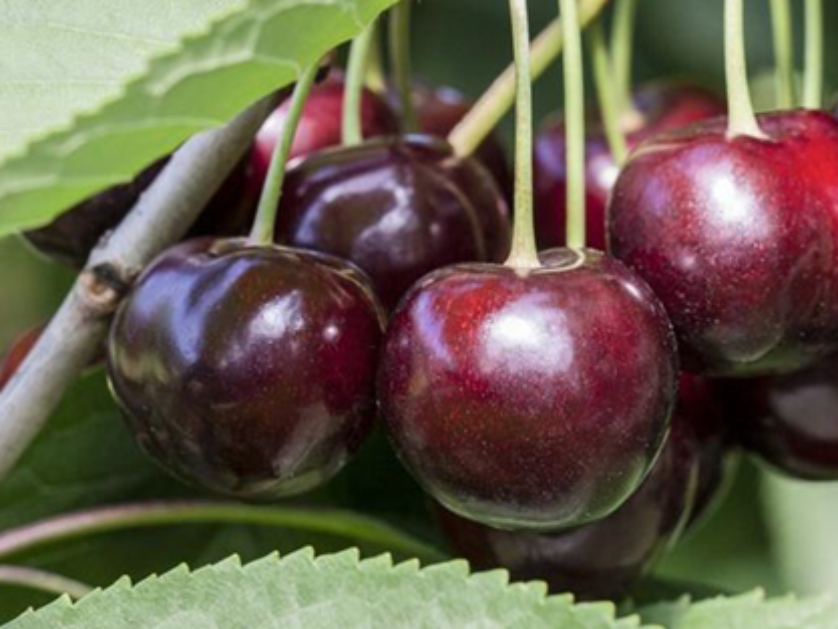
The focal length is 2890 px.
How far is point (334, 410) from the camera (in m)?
0.249
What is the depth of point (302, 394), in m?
0.247
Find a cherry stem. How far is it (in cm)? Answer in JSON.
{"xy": [519, 43], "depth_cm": 24.7}
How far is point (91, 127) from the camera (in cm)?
20.4
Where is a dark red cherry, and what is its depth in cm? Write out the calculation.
Pixel: (529, 388)
Edges: (382, 408), (676, 368)
Span in pixels = √((676 − 382)² + (408 − 368)²) = 297 px
Actual span ≈ 2.4 cm
Distance from the camera = focal length × actual span / span in pixels = 2890 × 2.4 / 297 = 23.4 cm
